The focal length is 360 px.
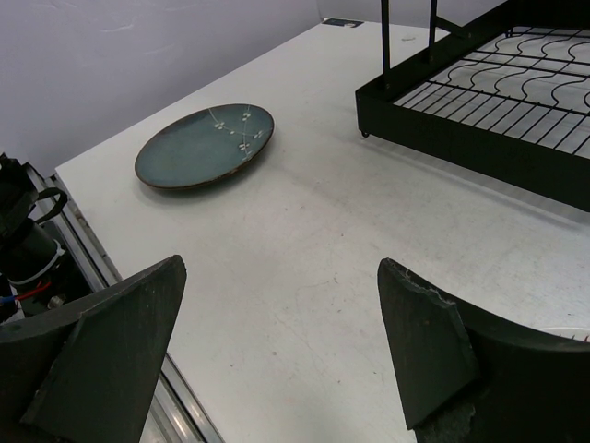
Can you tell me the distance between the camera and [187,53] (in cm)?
75.5

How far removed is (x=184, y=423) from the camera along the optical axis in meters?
0.28

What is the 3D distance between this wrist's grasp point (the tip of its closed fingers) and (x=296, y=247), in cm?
23.2

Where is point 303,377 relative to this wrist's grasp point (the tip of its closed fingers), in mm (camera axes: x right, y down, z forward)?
(13, 102, 135)

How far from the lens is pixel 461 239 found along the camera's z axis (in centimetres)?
34.2

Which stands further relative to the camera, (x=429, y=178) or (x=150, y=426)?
(x=429, y=178)

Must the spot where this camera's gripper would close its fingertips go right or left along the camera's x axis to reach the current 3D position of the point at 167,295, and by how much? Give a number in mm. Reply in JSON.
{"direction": "left", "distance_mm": 40}

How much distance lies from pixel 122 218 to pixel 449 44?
0.53m

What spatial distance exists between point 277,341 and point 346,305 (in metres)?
0.07

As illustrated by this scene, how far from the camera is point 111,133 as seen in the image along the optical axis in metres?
0.73

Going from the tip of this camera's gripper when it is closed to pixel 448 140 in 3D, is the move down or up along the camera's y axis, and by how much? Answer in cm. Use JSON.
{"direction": "up", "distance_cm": 10.6}

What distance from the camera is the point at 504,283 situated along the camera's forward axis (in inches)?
11.85

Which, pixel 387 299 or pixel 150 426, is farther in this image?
pixel 150 426

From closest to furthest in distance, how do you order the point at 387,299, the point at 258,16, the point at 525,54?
the point at 387,299
the point at 525,54
the point at 258,16

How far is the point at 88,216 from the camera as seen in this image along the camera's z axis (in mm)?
510

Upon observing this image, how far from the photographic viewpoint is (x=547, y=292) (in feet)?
0.94

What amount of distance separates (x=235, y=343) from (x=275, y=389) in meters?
0.06

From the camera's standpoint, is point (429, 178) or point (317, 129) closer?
point (429, 178)

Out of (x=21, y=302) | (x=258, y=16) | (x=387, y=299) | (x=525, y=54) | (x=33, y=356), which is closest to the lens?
(x=33, y=356)

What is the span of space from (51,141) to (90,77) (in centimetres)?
14.2

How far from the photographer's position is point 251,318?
332 mm

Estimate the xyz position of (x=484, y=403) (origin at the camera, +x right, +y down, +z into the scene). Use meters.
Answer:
(0.036, 0.033, 0.068)

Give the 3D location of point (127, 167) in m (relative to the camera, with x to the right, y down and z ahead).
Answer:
(-0.274, -0.097, 0.585)

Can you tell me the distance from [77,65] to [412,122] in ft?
1.98

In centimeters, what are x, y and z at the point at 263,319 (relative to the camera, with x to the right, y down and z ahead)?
(-2.9, 8.5, 33.0)

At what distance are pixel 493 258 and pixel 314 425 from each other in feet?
0.68

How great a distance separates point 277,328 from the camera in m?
0.32
